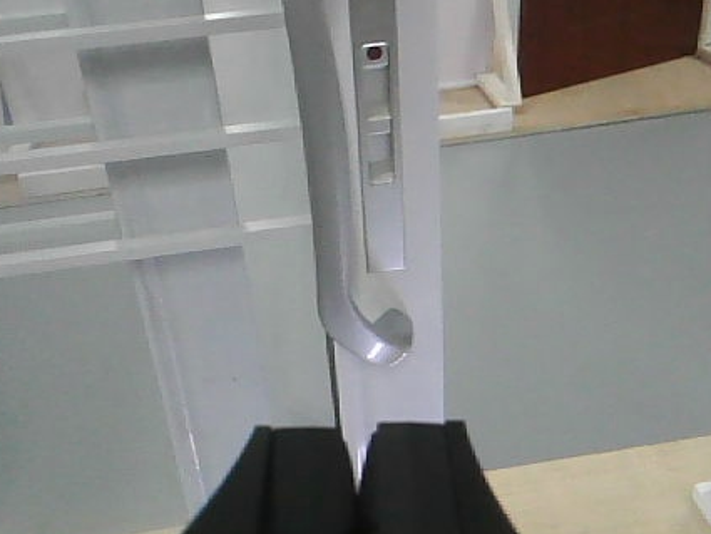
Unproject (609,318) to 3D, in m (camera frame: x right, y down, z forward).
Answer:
(0.574, 0.118, 1.871)

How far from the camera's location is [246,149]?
51.0 cm

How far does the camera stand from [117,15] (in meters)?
0.463

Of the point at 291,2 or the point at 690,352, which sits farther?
the point at 690,352

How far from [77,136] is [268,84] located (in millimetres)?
116

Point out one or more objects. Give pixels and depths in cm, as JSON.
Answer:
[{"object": "stile", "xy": [402, 392], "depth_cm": 60.0}, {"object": "handle", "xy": [328, 158], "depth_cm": 45.6}]

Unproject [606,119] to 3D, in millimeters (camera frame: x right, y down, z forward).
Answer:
(859, -504, 2845)

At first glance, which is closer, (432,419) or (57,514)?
(432,419)

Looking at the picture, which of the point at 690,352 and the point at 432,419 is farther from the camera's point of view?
the point at 690,352

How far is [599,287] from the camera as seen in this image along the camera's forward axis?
1.985 m

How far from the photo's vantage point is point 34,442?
126.8 centimetres

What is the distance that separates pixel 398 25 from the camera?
1.523ft

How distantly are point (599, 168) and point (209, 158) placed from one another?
7.283 feet

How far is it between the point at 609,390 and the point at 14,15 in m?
1.434

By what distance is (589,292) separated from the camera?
6.481 feet

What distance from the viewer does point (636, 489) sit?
4.581 ft

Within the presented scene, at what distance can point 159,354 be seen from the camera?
60.6 cm

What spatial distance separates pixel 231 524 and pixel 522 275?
2.024 m
